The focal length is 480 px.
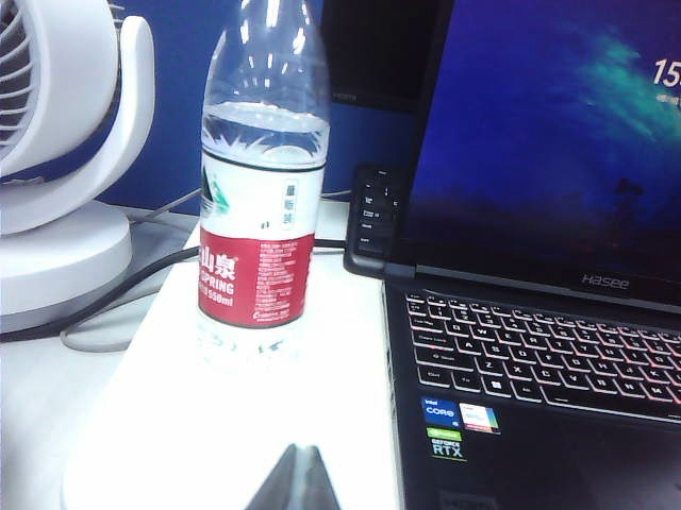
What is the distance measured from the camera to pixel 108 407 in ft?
0.80

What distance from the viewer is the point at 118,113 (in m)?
0.38

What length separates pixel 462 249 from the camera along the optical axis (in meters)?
0.39

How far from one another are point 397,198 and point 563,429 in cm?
28.8

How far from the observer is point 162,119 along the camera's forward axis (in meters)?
0.56

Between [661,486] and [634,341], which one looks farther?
[634,341]

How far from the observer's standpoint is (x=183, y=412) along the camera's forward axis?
24.6cm

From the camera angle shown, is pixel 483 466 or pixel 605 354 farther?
pixel 605 354

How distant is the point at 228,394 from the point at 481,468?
5.24 inches

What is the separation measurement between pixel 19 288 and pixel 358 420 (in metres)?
0.26

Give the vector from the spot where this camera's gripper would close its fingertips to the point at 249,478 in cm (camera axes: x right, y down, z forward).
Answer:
(-3.5, 6.2, 12.2)

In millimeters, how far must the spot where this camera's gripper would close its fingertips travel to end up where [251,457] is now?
148

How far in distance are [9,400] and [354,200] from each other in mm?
320

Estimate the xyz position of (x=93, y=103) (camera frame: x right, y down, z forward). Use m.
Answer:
(-0.190, -0.113, 0.359)

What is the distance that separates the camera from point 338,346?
0.31 meters

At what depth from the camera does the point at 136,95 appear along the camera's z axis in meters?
0.38

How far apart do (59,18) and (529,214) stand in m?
0.35

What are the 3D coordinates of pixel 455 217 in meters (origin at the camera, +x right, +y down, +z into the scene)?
(0.083, -0.031, 0.376)

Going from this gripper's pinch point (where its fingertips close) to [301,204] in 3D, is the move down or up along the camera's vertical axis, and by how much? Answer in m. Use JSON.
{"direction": "up", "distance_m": 0.065}

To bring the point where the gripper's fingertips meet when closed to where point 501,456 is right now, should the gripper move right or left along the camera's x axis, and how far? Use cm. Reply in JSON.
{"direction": "right", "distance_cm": 7.9}

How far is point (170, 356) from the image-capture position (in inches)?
11.11

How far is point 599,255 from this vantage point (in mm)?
382

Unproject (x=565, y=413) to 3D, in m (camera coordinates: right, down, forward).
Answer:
(0.115, 0.084, 0.258)

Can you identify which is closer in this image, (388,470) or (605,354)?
(388,470)

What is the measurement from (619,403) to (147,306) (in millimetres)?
339

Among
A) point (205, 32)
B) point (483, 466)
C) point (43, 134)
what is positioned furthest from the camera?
point (205, 32)

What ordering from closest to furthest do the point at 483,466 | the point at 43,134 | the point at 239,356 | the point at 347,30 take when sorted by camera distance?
1. the point at 483,466
2. the point at 239,356
3. the point at 43,134
4. the point at 347,30
